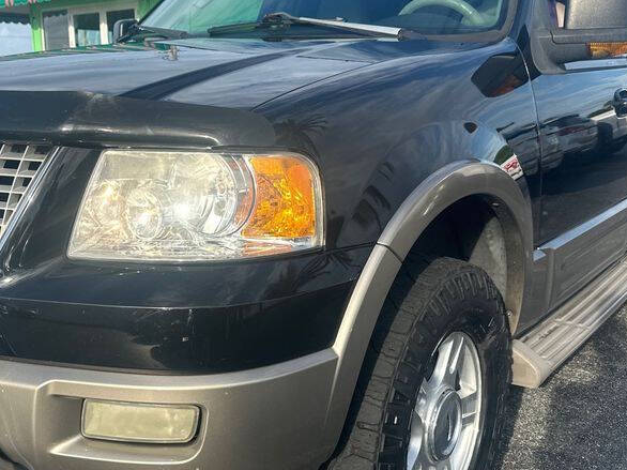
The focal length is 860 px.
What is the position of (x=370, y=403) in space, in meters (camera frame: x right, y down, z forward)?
(0.13, 0.39, 1.99)

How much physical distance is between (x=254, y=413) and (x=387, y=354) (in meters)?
0.46

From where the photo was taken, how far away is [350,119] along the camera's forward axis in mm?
1933

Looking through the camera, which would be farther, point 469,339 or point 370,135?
point 469,339

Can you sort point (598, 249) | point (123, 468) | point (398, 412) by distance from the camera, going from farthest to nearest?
1. point (598, 249)
2. point (398, 412)
3. point (123, 468)

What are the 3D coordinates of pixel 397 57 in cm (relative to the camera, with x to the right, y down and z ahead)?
(23, -49, 240)

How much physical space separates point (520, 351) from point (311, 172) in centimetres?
128

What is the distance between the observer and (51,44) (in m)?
23.7

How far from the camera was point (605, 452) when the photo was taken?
10.3ft

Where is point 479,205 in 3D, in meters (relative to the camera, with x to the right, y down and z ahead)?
(0.48, -0.09, 2.53)

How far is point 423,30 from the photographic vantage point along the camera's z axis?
9.54ft

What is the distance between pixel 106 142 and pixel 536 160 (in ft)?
4.97

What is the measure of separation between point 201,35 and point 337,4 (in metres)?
0.51

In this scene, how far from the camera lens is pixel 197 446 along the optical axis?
1.68 meters

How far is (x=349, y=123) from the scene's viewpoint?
1923mm

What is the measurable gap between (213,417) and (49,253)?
1.56ft

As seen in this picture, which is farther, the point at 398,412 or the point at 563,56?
the point at 563,56

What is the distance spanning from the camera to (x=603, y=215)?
3558 millimetres

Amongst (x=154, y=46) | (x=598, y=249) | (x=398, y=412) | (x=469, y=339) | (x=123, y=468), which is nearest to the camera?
(x=123, y=468)

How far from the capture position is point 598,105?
3334mm

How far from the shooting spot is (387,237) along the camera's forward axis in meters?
1.93

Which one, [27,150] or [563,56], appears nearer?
[27,150]

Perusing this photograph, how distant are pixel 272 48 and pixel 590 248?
5.32 ft
